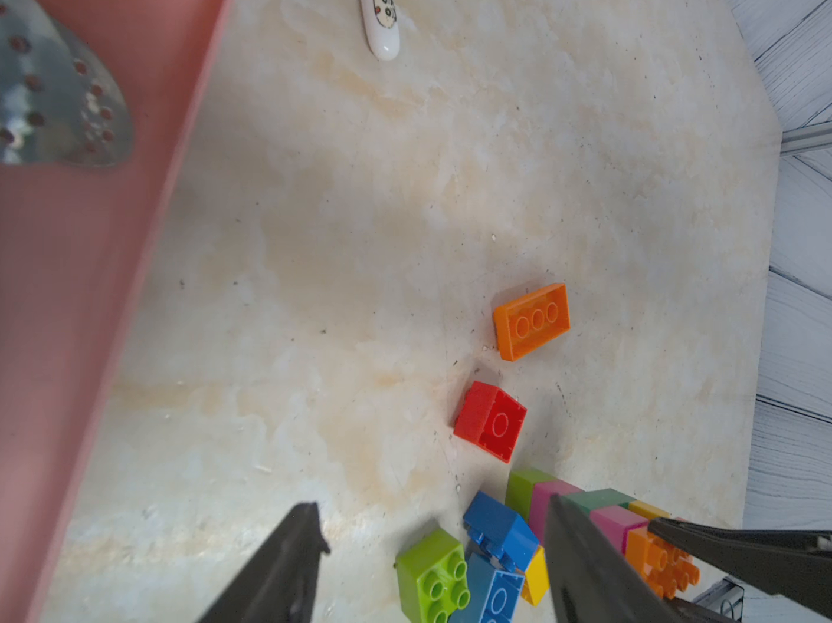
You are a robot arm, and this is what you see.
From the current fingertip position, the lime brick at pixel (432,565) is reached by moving 0 centimetres to the right, 12 centimetres down and 6 centimetres forward.
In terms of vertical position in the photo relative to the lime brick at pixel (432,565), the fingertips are further up.
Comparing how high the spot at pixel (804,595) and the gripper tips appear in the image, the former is lower.
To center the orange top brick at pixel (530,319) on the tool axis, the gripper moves 7 centimetres to the right and 4 centimetres down.
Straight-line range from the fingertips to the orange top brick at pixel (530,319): 17 centimetres.
